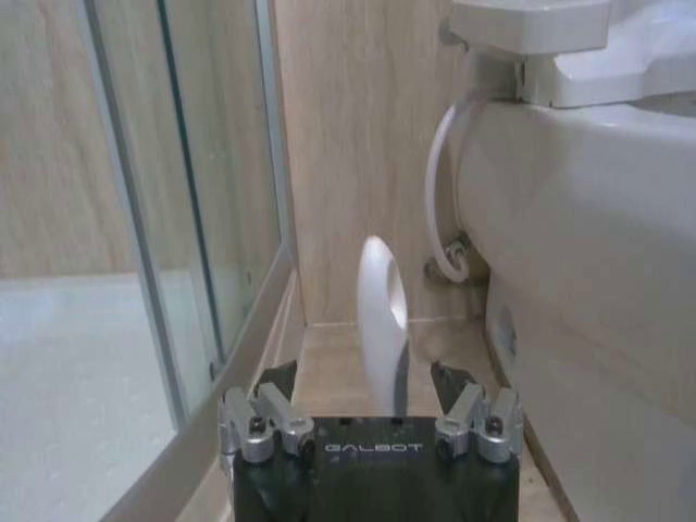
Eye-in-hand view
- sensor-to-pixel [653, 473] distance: 37.1 centimetres
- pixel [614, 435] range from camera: 41.9 centimetres
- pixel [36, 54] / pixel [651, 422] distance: 116.3 centimetres
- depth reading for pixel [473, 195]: 59.3 centimetres
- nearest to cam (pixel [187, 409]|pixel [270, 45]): pixel [187, 409]
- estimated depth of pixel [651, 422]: 36.6 centimetres
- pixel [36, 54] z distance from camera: 75.6 centimetres
